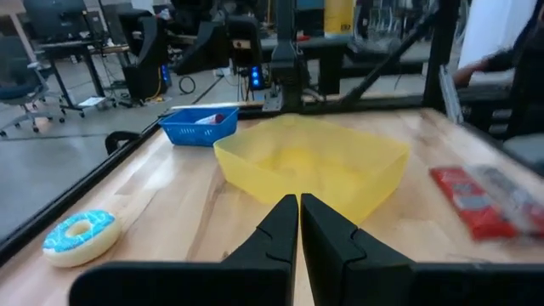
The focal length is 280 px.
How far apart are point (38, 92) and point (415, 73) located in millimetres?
3879

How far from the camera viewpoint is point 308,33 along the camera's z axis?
1095mm

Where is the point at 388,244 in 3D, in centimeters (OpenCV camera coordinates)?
(13.3, 10.3, 31.7)

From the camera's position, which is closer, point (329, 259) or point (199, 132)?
point (329, 259)

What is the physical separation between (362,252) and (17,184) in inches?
116.49

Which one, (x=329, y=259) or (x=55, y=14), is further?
(x=55, y=14)

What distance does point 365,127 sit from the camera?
63.9cm

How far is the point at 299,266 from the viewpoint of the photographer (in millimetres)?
295

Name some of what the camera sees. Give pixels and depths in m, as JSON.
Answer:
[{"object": "tub", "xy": [310, 166], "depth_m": 0.496}]

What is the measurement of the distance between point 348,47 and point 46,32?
3.782m

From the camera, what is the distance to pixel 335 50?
3.361ft

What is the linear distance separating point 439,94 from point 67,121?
4110 mm

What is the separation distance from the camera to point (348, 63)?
1.072 m

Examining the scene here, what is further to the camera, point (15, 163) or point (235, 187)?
point (15, 163)

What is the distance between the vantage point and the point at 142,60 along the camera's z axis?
316 millimetres

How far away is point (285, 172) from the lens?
1.577 ft

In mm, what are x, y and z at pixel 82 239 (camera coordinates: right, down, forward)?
(-228, 100, 324)

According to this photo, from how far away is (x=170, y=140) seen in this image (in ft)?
2.124
